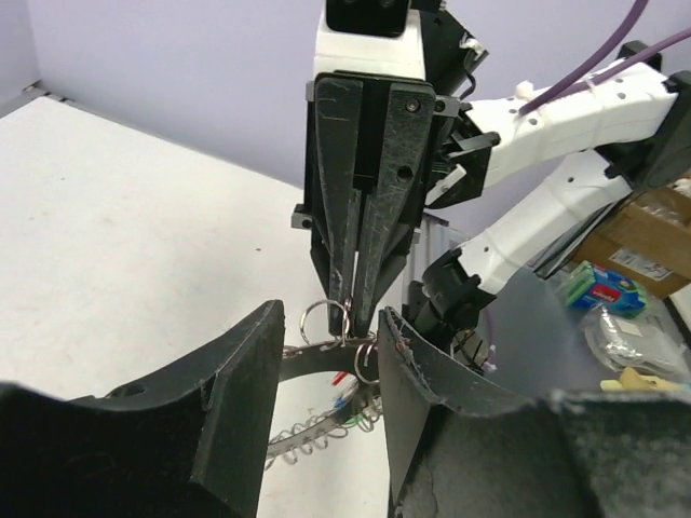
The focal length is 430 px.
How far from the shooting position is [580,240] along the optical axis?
0.779 metres

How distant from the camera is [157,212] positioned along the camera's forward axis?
64.2cm

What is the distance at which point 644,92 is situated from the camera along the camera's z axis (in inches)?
14.14

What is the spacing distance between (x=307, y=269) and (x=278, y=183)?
0.211m

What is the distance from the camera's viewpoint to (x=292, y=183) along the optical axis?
0.852 meters

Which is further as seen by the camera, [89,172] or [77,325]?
[89,172]

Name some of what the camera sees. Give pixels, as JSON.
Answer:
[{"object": "coloured keys", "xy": [344, 392]}]

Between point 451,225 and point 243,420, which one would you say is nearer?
point 243,420

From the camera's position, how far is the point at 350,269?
0.634ft

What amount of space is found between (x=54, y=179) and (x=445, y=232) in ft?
2.209

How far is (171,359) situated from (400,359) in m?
0.460

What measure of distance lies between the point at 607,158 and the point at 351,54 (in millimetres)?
339

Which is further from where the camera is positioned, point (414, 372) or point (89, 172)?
point (89, 172)

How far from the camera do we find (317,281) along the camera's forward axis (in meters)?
0.650

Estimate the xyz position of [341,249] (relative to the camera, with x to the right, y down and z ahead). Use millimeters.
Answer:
(-1, -6, 197)

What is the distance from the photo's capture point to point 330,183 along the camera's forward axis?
0.669 feet

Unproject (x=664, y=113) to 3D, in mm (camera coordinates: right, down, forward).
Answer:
(280, -131, 366)

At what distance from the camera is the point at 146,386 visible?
0.075 metres
